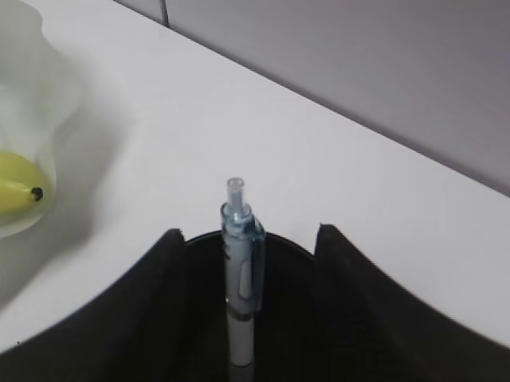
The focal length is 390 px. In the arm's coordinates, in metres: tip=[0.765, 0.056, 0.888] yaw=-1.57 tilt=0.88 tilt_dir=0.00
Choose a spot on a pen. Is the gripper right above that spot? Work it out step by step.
Pen: at (240, 295)
Spot straight below the gripper: (252, 270)
Error right in the picture ≈ -0.004 m
Error up in the picture ≈ -0.007 m
Picture right, in the arm's axes = (cos(yaw), sin(yaw)) = (cos(-1.57), sin(-1.57)) = (0.001, -1.000)
Picture up, in the arm's axes = (-sin(yaw), cos(yaw)) = (1.000, 0.001)
Move = error right × picture right + error up × picture up = -0.004 × (0.001, -1.000) + (-0.007) × (1.000, 0.001) = (-0.007, 0.004) m
Goal = tip + move = (0.765, 0.056) + (-0.007, 0.004) = (0.758, 0.060) m
Distance to move = √((-0.007)² + 0.004²) = 0.008 m
Lined up (within 0.02 m)? 0.008 < 0.02, so yes
